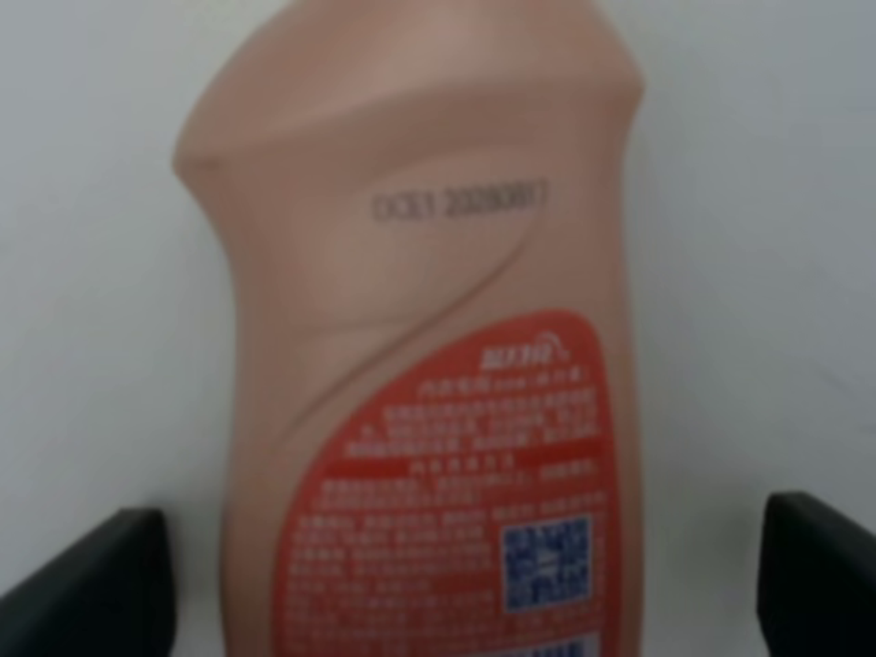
### How far do the arm's fingertips sit from the bottle seen at (403, 167)? Round it. Write numbers in words.
Six centimetres.

